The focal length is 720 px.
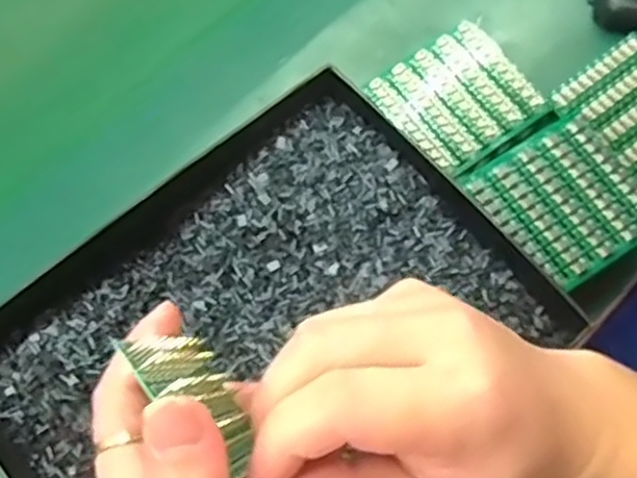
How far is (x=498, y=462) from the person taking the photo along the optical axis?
8.87 inches

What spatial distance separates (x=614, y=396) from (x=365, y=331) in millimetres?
112

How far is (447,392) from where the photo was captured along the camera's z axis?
21.2 cm

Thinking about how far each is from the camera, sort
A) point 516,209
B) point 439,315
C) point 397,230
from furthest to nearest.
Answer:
point 516,209
point 397,230
point 439,315

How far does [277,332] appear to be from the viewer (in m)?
0.358

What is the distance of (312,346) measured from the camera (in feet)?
0.745

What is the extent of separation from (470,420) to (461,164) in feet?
0.798

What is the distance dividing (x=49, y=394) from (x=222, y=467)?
15.1 centimetres

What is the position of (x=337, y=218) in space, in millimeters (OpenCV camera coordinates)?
(10, -10, 361)

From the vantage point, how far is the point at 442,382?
0.214m

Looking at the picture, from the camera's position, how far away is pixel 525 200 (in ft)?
1.302

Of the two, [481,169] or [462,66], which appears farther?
[462,66]

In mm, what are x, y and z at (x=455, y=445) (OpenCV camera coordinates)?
(41, 62, 216)

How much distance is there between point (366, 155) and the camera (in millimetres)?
361

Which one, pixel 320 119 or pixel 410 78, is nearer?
pixel 320 119

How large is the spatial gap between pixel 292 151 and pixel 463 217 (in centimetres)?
9.2

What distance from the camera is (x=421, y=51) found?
0.456 metres

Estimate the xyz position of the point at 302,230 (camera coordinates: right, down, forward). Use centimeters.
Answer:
(-0.8, -0.4, 36.3)

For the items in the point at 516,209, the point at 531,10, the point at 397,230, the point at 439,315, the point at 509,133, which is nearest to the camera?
the point at 439,315

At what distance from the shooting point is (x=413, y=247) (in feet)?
1.152

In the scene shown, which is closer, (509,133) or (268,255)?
(268,255)

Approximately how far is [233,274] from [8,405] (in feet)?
0.391

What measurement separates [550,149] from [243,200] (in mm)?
178
